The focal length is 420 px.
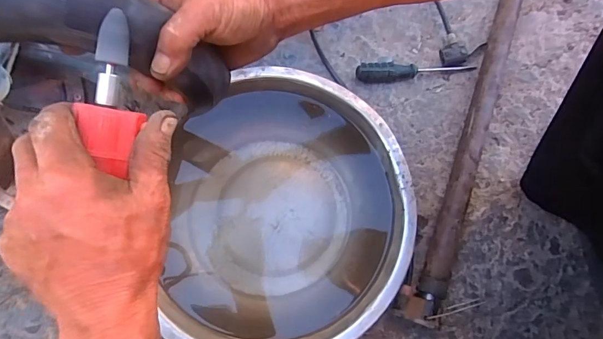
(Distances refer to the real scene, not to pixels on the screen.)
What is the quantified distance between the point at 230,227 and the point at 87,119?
0.351 m

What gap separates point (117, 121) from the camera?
26.6 centimetres

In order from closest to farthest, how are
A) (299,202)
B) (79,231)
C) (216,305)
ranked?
(79,231) < (216,305) < (299,202)

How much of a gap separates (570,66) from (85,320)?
74.8cm

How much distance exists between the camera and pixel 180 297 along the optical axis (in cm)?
54.1

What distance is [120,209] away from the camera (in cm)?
24.0

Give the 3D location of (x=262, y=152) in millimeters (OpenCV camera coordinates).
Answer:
(-56, -24, 612)

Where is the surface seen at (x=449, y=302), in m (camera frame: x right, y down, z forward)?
(0.205, 0.184, 0.584)

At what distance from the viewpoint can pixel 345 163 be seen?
59.6 cm

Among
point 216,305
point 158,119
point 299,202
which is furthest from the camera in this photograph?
point 299,202

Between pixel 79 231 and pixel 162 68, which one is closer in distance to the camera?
pixel 79 231

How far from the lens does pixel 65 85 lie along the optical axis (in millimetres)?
473

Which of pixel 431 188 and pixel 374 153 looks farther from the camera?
pixel 431 188

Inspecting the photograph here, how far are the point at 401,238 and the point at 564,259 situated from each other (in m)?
0.269

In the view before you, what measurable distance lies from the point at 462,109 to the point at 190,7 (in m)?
0.498

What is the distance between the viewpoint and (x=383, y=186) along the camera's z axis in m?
0.571

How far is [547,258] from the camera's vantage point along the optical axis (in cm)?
60.2

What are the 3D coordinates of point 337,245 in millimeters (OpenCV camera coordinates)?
(50, 105, 586)

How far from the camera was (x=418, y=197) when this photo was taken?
0.625m

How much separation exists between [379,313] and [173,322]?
24.1 centimetres

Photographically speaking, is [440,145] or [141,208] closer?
[141,208]

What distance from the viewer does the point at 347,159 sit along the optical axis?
0.598 m

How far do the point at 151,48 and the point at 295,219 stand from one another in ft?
1.144
